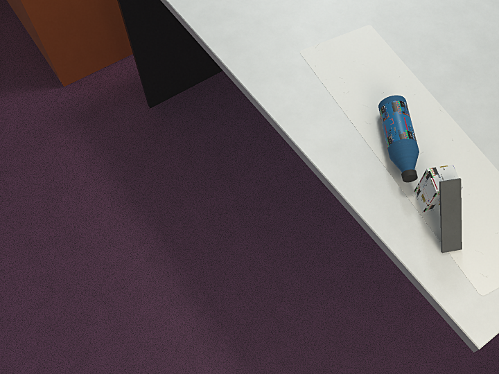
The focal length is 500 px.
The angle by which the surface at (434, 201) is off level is 90°.
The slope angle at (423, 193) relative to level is 90°.
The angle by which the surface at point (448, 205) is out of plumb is 45°.
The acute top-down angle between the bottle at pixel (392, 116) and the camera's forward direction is 2°.
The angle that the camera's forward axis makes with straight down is 30°.
